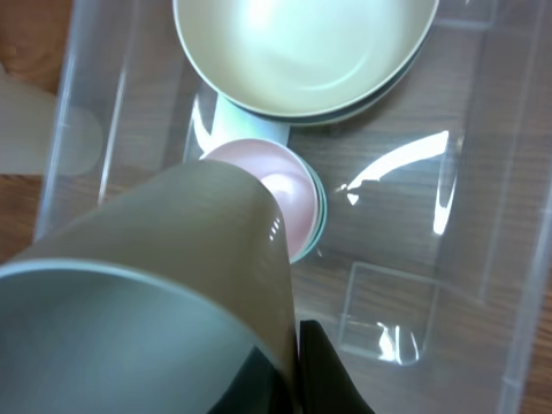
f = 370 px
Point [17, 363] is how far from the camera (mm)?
Depth: 88 mm.
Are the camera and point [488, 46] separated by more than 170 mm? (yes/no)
yes
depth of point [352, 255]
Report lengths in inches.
Looks like 12.5 in.
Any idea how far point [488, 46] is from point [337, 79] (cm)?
About 12.6 cm.
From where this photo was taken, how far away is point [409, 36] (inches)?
Roughly 9.2 in from the viewpoint.
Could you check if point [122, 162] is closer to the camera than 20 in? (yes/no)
yes
